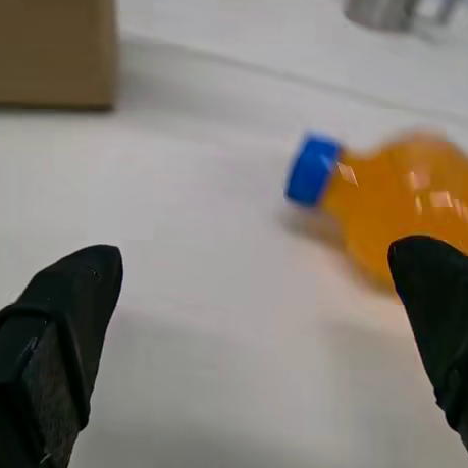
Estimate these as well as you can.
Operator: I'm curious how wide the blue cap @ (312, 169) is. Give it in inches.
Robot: approximately 0.6 inches
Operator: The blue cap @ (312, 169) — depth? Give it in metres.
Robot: approximately 0.156 metres
